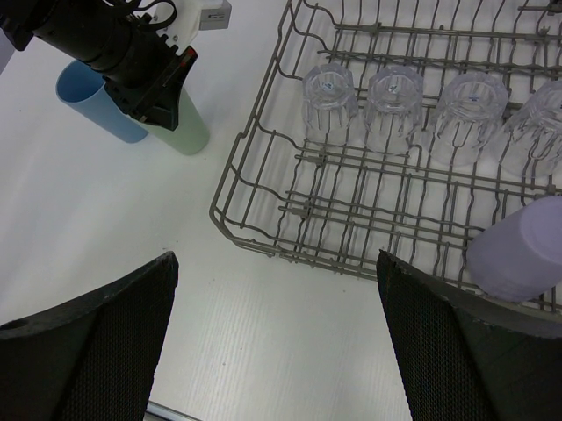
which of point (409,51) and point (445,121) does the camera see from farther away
point (409,51)

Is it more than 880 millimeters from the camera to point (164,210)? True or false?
false

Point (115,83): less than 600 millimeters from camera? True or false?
true

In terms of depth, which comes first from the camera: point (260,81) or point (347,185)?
point (347,185)

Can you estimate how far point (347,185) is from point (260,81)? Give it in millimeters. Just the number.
242

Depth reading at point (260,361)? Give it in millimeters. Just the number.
422

